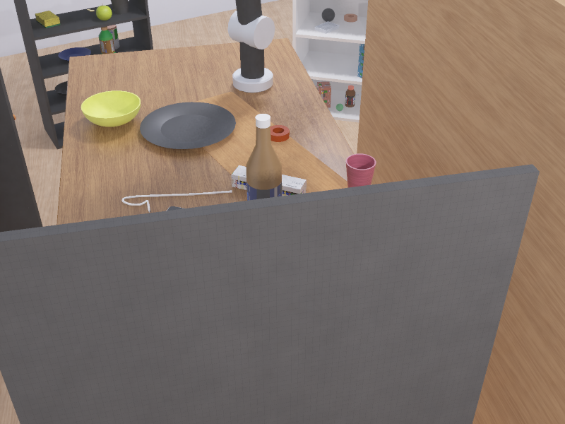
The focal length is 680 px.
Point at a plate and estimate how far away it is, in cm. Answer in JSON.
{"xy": [188, 125], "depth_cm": 194.3}
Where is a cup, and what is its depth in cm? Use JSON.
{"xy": [359, 169], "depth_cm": 160.0}
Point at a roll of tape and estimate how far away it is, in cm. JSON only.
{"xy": [279, 133], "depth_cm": 191.2}
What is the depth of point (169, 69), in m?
2.25
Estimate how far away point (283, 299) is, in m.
1.01
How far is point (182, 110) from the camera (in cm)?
200.2
